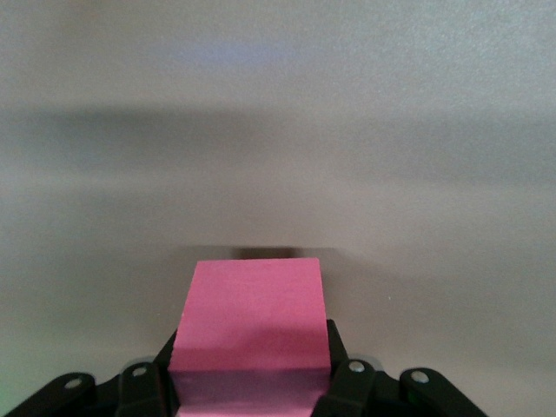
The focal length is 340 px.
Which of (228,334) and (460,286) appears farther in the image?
(460,286)

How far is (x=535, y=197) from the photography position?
0.543 ft

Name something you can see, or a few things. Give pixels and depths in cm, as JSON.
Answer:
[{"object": "pink-looking block", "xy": [250, 334], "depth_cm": 12.0}]

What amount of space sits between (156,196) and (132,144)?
0.099 feet

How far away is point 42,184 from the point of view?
18.9cm

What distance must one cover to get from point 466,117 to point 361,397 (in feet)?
0.428

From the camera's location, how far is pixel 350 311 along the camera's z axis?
19.9 cm

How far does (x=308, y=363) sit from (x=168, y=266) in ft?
0.388

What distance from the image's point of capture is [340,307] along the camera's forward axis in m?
0.199

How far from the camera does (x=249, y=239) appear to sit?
189 mm

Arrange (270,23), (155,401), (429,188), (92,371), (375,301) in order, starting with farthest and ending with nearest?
1. (92,371)
2. (375,301)
3. (429,188)
4. (270,23)
5. (155,401)

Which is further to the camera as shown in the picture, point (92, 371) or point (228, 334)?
point (92, 371)

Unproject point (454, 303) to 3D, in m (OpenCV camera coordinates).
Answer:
(0.100, 0.054, 0.191)

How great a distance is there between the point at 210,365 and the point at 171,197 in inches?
3.93

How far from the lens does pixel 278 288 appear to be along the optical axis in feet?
0.456

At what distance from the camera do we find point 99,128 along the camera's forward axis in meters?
0.174

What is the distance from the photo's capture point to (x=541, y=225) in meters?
0.170

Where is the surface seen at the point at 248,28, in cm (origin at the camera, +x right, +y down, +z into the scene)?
(-1.4, -8.2, 15.0)
